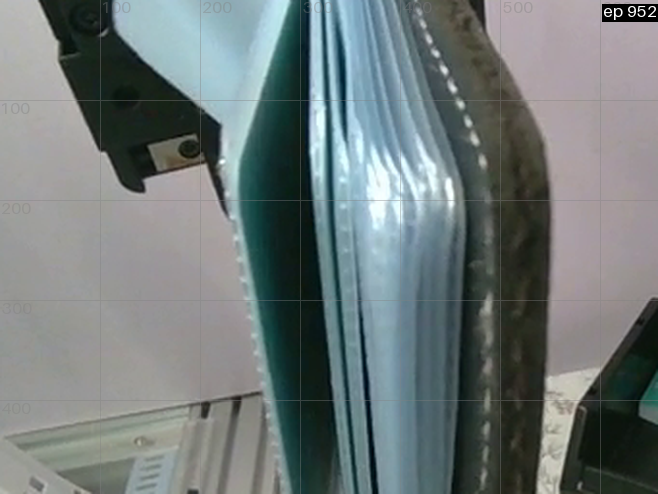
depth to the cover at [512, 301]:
7 cm.
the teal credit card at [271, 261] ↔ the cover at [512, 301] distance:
3 cm.
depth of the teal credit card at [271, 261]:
9 cm.
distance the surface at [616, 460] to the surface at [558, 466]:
5 cm.
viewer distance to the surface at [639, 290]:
72 cm.
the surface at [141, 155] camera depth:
22 cm.
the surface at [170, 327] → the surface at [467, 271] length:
71 cm.
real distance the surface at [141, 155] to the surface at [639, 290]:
60 cm.
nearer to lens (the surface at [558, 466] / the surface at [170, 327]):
The surface at [558, 466].
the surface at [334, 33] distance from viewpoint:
8 cm.
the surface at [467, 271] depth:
7 cm.
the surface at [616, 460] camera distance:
61 cm.
